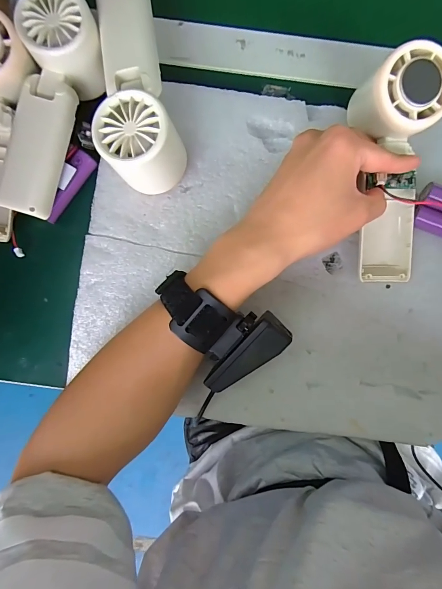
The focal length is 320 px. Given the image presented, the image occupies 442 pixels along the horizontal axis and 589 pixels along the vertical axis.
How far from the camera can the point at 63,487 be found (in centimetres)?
19.9

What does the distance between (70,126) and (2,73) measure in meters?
0.057

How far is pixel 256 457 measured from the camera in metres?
0.383

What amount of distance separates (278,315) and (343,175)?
12.0 centimetres

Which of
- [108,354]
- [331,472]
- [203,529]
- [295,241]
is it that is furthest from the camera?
[331,472]

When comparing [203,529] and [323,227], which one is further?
[203,529]

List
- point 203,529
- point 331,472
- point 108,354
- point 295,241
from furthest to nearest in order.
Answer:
point 331,472 > point 203,529 > point 108,354 > point 295,241

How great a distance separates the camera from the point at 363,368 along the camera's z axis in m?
0.264

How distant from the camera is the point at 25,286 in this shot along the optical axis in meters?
0.279

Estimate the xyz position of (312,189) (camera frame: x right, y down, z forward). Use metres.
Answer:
(0.056, -0.064, 0.194)

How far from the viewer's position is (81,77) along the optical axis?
0.850 ft

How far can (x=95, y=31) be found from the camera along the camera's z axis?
0.802 ft

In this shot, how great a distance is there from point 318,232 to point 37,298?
9.44 inches

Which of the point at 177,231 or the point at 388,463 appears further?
the point at 388,463

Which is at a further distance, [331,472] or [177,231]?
[331,472]

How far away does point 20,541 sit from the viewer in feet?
0.570

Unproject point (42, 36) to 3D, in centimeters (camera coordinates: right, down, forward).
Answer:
(-12.8, -18.6, 23.3)

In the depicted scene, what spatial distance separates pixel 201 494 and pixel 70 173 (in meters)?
0.381

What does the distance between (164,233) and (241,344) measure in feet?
0.385

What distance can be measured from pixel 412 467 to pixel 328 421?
23.7 cm

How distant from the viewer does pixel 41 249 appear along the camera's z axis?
283 millimetres

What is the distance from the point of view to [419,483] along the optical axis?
1.229 ft

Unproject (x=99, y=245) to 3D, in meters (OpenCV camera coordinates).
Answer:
(-0.103, -0.042, 0.272)
